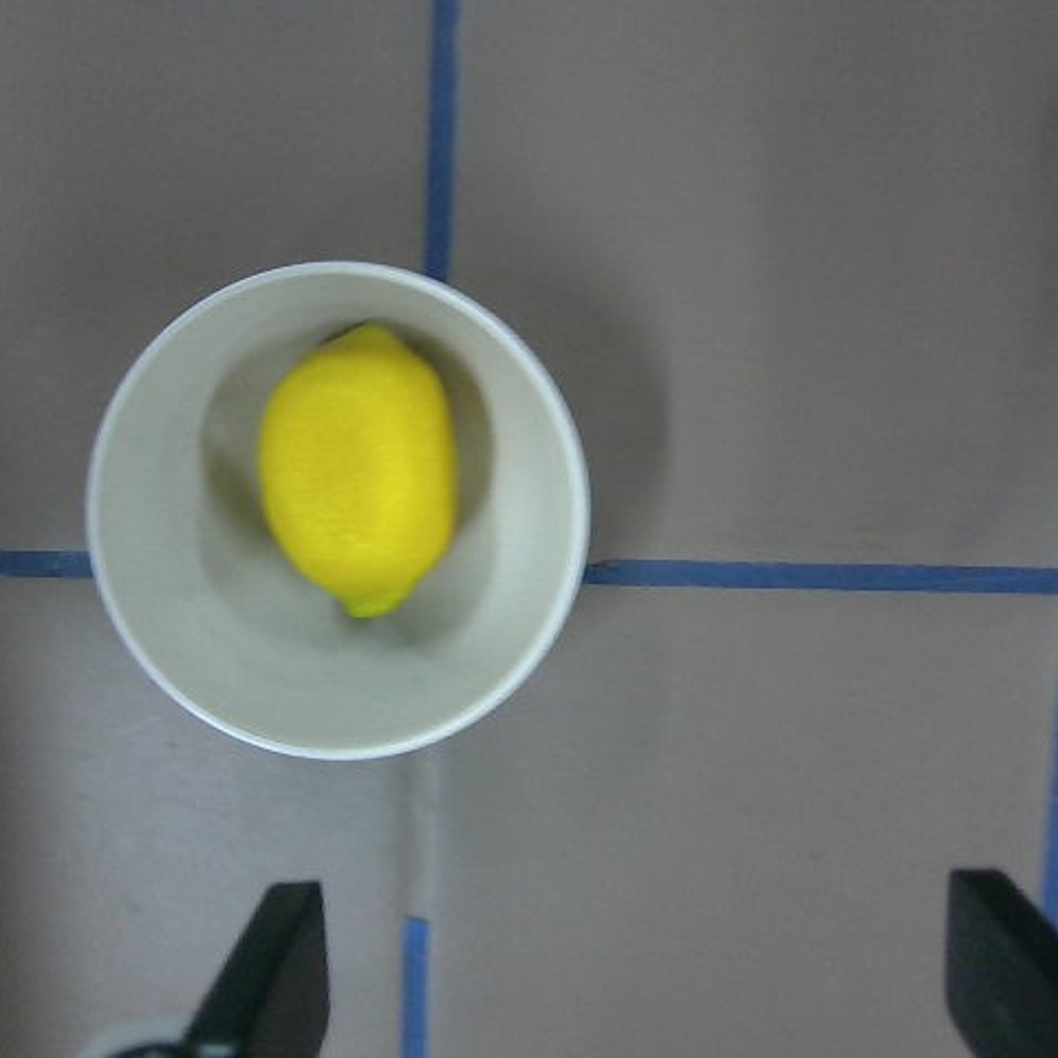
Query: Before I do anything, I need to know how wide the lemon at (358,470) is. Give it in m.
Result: Approximately 0.076 m
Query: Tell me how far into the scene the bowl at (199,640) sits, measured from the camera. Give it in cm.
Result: Approximately 34.2 cm
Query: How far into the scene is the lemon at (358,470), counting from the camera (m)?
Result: Approximately 0.325 m
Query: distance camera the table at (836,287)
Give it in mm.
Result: Approximately 370 mm
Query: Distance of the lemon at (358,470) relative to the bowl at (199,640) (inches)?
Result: Approximately 3.2 in
